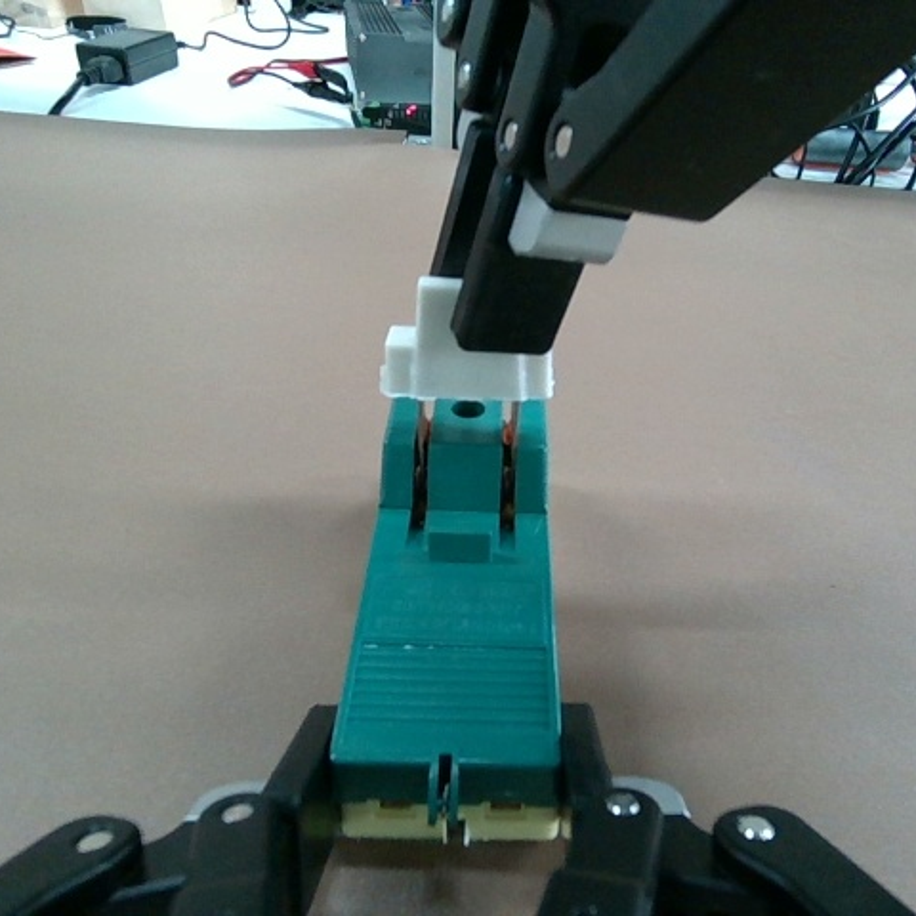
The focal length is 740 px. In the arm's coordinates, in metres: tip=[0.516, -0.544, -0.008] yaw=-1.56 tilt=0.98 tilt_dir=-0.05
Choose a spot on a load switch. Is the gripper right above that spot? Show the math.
Load switch: at (457, 630)
Spot straight below the gripper: (451, 745)
Error right in the picture ≈ 0.000 m
Error up in the picture ≈ 0.009 m
Picture right, in the arm's axes = (cos(yaw), sin(yaw)) = (cos(-1.56), sin(-1.56)) = (0.011, -1.000)
Picture up, in the arm's axes = (-sin(yaw), cos(yaw)) = (1.000, 0.011)
Move = error right * picture right + error up * picture up = 0.000 * (0.011, -1.000) + 0.009 * (1.000, 0.011) = (0.009, 0.000) m
Goal = tip + move = (0.516, -0.544) + (0.009, 0.000) = (0.525, -0.544) m
Length of the move = sqrt(0.009^2 + 0.000^2) = 0.009 m
Lined up (within 0.02 m)? 0.009 < 0.02, so yes
